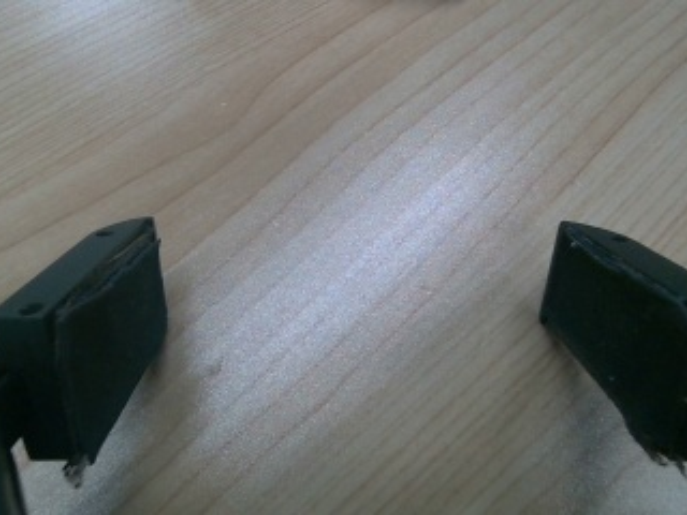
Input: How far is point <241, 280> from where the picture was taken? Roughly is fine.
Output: 0.10 metres
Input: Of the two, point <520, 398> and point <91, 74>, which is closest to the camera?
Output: point <520, 398>
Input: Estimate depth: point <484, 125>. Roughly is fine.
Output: 0.13 metres
